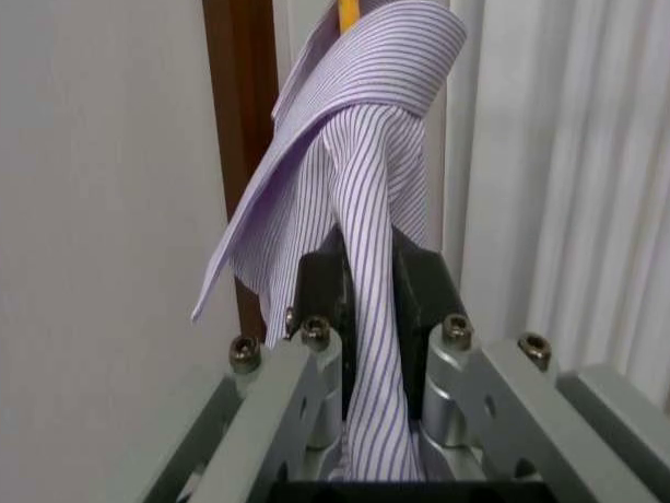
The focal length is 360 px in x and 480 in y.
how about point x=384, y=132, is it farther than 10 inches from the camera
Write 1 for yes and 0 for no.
0

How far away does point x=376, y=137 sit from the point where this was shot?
Around 5.0 inches.

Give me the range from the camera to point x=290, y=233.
About 6.1 inches from the camera.

